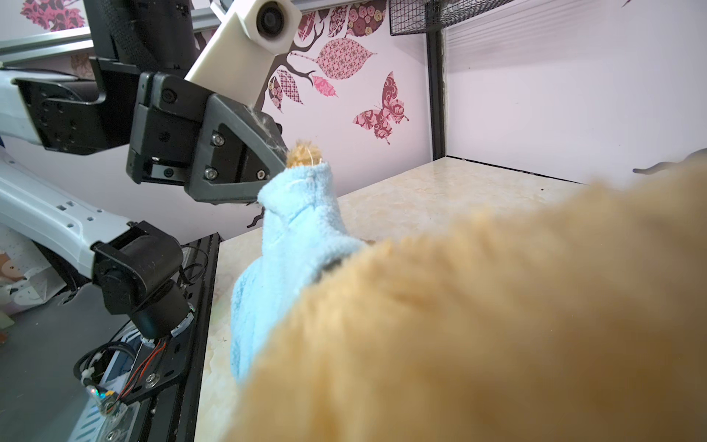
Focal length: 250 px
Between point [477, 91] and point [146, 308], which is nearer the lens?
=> point [146, 308]
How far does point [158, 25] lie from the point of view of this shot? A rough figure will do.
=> 7 in
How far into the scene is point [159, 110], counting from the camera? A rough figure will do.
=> 6 in
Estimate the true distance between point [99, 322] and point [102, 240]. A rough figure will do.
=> 9 in
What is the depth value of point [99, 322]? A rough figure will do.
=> 17 in
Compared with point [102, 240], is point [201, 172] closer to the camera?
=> yes
